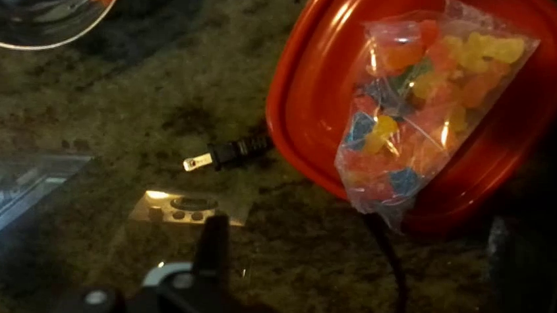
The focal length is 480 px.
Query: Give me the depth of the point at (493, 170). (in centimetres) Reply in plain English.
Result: Along the camera's viewing axis, the point at (493, 170) is 29.8 cm out.
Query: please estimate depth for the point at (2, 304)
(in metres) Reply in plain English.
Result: The z-distance from the camera to the point at (2, 304) is 0.390 m.
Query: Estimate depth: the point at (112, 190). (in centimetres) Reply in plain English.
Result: The point at (112, 190) has a depth from the camera of 34.1 cm.
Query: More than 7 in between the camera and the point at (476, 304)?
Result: Yes.
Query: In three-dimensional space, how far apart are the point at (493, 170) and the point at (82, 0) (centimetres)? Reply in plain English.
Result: The point at (82, 0) lies at a distance from the point at (493, 170) of about 25.1 cm.
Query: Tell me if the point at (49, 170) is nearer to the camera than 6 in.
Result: No.
